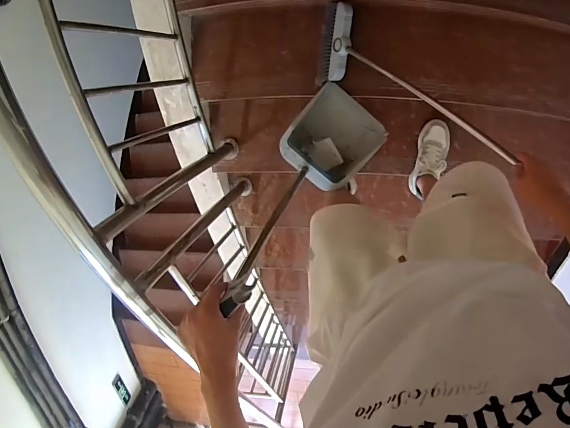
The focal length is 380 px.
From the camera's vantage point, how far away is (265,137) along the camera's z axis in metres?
1.636

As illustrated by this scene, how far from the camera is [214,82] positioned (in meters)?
1.375

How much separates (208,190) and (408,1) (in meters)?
1.147

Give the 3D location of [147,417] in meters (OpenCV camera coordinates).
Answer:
(-1.914, 2.415, 4.157)

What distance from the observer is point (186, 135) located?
1.563 m

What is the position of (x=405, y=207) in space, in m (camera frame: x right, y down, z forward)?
(0.546, -0.033, 1.688)

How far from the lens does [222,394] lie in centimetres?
49.4

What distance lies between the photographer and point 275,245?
7.657ft

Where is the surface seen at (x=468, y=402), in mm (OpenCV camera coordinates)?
(130, 141, 234)

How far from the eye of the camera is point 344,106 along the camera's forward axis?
3.929ft

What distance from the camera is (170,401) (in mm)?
4279

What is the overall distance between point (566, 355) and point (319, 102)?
1.135 meters

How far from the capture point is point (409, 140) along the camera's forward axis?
4.561 ft

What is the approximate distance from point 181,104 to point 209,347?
112.9 cm

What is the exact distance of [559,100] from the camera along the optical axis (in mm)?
1087
